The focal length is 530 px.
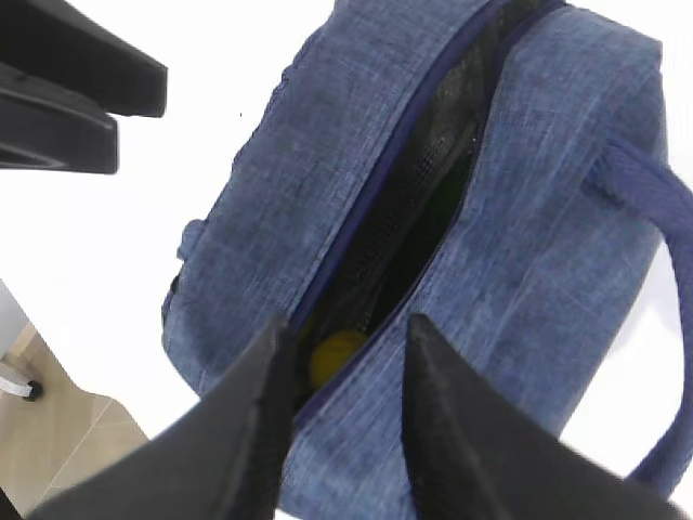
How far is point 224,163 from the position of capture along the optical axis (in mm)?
458

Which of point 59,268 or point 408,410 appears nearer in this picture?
point 408,410

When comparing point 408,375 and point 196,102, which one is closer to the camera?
point 408,375

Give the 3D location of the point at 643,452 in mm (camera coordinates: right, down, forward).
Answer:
(153, 110, 278)

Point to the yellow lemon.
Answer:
[337, 355]

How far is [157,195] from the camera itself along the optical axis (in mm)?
485

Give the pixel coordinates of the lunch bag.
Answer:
[314,184]

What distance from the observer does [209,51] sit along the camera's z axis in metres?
0.50

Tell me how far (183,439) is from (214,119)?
43.6cm

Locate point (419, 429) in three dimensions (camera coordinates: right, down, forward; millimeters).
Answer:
(13, 34, 97)

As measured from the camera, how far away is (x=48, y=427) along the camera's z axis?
138.9cm

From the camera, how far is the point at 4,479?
4.694 feet

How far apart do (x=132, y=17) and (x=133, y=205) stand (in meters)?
0.21

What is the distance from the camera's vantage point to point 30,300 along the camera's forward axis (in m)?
0.53

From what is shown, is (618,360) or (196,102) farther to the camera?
(196,102)

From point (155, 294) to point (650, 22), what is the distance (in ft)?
1.35

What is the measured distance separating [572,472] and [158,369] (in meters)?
0.42

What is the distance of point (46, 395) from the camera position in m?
1.42

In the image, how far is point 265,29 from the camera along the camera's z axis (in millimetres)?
471
